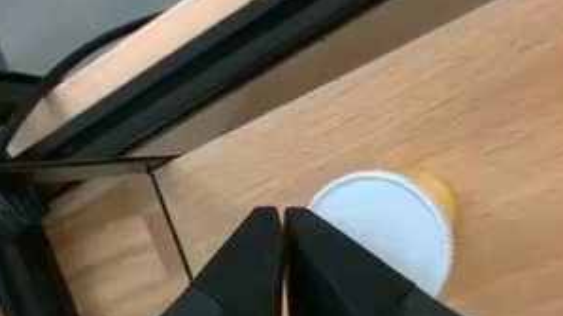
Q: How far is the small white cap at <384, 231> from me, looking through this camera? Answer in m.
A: Roughly 0.112 metres.
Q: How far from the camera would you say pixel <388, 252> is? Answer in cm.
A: Roughly 11.1 centimetres.
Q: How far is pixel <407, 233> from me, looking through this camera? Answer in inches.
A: Roughly 4.4 inches.
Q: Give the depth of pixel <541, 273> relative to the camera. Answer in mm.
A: Roughly 156 millimetres.
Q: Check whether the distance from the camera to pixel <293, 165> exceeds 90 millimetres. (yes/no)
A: Yes.
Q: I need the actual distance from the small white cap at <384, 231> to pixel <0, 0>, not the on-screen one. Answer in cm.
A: Roughly 140.5 centimetres.
